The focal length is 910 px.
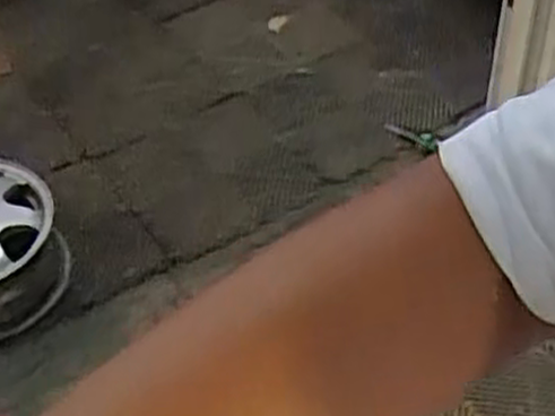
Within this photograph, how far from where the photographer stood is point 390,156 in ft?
7.210

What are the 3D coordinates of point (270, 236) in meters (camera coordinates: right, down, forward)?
(-0.015, 0.065, 2.035)

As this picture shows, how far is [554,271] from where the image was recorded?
0.988 feet

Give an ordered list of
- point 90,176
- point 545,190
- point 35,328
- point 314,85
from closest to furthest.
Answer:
point 545,190, point 35,328, point 90,176, point 314,85

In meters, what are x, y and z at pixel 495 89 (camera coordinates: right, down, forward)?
(0.508, -0.275, 2.110)

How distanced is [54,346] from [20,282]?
0.154 meters

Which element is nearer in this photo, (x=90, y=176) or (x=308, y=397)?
(x=308, y=397)

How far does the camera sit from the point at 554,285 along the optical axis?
0.998ft

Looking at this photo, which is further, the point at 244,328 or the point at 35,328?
the point at 35,328

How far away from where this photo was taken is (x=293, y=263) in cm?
31.7

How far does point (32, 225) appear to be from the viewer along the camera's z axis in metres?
1.836

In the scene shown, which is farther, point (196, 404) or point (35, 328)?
point (35, 328)

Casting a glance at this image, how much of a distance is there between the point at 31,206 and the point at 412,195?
1.623 metres

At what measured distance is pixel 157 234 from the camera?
223.2cm

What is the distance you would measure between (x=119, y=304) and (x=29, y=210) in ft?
0.847

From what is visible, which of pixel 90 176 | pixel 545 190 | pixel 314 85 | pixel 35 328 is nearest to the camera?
pixel 545 190

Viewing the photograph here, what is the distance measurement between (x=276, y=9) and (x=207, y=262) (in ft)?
3.091

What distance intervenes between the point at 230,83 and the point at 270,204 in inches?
21.37

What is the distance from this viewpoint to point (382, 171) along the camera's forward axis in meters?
2.160

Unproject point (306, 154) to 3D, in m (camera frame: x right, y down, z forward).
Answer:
(0.074, -0.133, 2.270)

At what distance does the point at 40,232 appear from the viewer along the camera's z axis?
1833 mm

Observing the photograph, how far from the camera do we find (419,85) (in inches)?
94.95

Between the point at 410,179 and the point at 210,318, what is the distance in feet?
0.287
